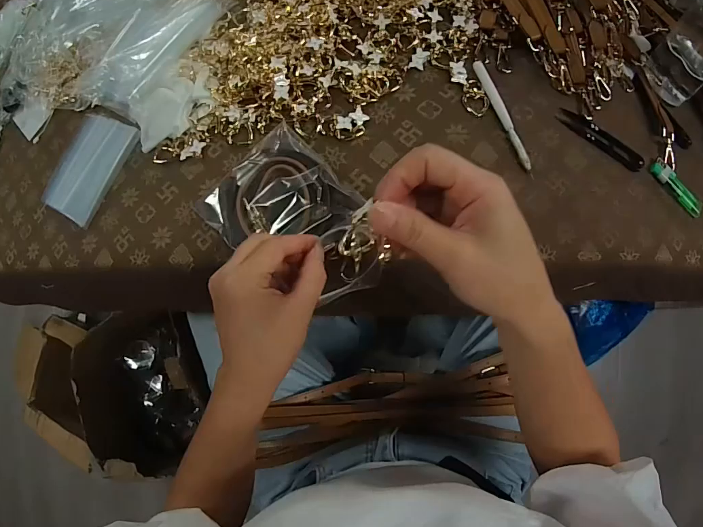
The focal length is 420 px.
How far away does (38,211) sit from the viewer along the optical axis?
15.44 inches

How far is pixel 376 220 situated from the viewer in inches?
8.52

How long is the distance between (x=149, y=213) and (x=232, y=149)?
10.5 centimetres

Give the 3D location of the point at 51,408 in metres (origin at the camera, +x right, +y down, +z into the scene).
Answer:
(-0.803, 0.389, 0.861)

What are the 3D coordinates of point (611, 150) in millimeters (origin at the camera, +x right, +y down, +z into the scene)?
(258, -112, 343)

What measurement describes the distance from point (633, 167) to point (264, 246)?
0.357 meters

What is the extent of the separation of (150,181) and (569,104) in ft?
1.421

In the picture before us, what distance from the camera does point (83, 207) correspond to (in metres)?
0.385

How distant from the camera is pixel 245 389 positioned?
28.1cm

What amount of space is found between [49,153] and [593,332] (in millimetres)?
1113

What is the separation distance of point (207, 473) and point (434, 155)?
29.5 centimetres

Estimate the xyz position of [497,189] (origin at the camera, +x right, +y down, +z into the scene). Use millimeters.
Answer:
(77, -39, 208)

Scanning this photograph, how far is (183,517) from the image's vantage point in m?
0.262

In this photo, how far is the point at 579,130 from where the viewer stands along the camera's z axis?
13.85 inches

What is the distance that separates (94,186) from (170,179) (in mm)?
99

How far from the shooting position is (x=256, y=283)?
0.263 meters

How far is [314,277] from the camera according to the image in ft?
0.952

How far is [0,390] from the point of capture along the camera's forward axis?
100.3 centimetres
